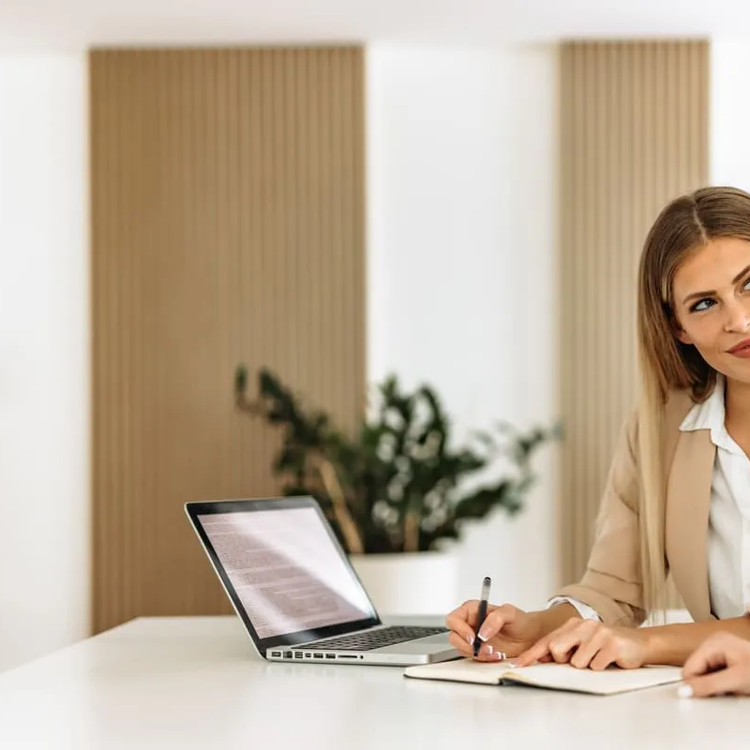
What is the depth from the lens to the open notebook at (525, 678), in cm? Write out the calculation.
Edge pixels: (403, 673), (678, 682)
Real size across the line of sight ≈ 34.3 cm
Size in the image = √((678 - 403)² + (682 - 673)²) = 275 px
Focal length ≈ 1220 px
Depth = focal length · real size / size in the image = 1220 · 34.3 / 275 = 152.2 cm
